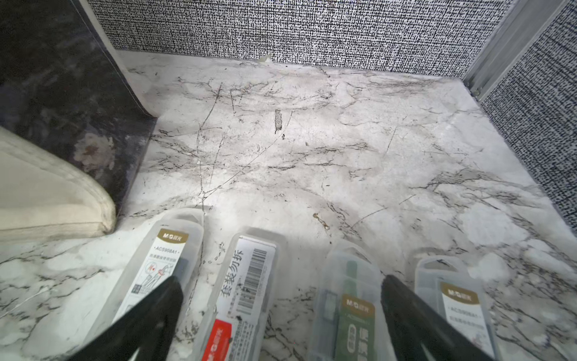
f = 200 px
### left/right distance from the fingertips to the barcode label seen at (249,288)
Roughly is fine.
Left 1 in

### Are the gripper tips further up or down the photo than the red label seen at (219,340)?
Up

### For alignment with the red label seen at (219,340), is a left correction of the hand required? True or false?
True

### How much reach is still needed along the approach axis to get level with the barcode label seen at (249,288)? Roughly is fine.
Roughly 1 in

